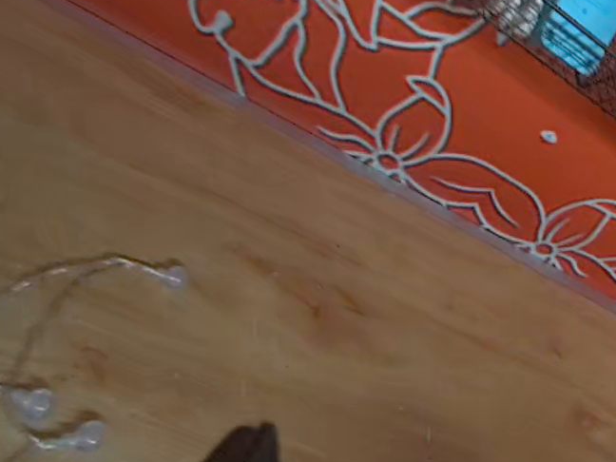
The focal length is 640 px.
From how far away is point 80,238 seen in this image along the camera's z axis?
51.0cm

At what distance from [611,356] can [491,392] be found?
215mm

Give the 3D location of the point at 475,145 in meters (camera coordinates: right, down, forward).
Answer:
(0.175, -0.082, 0.667)

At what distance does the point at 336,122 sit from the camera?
0.672 meters

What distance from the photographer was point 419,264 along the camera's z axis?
2.146 ft

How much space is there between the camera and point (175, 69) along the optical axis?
0.622 metres

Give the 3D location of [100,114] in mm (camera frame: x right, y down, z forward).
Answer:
(-150, -89, 560)

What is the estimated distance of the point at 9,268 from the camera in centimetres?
48.1

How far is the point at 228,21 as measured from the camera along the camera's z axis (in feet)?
1.989

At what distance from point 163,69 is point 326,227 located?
0.627ft

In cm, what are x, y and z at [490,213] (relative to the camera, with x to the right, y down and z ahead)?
(21.1, -1.5, 73.9)

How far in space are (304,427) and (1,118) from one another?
0.291 metres

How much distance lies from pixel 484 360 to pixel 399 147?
220 mm

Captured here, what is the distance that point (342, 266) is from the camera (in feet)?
1.983

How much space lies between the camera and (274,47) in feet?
2.023

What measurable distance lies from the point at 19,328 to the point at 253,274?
15.2 centimetres

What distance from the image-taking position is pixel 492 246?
2.440 feet
